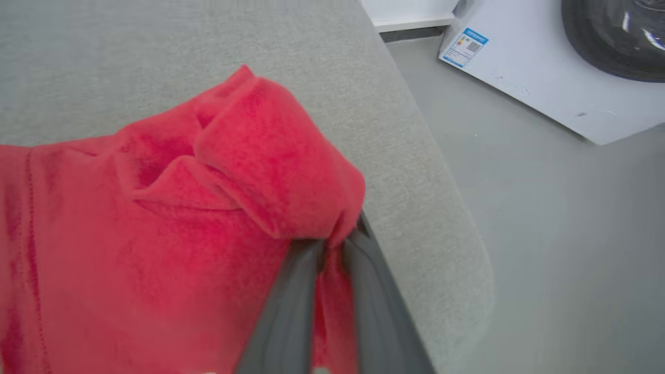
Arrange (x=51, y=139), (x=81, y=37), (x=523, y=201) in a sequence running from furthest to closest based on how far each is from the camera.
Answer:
(x=523, y=201)
(x=81, y=37)
(x=51, y=139)

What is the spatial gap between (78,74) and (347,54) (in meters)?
0.214

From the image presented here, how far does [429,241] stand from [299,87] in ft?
0.525

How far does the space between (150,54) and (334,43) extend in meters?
0.155

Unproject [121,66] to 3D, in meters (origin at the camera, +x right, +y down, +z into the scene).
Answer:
(-0.158, -0.089, 0.185)

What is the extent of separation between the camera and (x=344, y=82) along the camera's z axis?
222 mm

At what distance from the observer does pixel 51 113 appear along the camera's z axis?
163mm

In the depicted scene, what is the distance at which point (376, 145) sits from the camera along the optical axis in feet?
0.667

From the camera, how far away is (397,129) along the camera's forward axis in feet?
0.692

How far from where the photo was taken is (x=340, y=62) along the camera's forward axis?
9.11 inches

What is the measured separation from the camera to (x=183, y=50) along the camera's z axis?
20.1cm

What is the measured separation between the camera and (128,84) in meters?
0.181

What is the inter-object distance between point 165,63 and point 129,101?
0.137ft

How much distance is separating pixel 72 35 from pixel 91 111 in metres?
0.079

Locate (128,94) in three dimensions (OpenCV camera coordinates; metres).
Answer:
(-0.147, -0.065, 0.179)

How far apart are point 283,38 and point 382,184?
0.527 ft

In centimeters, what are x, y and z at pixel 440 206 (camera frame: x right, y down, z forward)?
(8.4, 1.7, 19.4)

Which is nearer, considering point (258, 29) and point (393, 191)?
point (393, 191)

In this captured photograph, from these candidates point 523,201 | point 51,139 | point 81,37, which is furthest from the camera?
point 523,201

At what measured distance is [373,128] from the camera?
208 mm

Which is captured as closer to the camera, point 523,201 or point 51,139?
point 51,139

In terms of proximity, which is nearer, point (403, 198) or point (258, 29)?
point (403, 198)

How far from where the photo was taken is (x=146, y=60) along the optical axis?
0.627ft
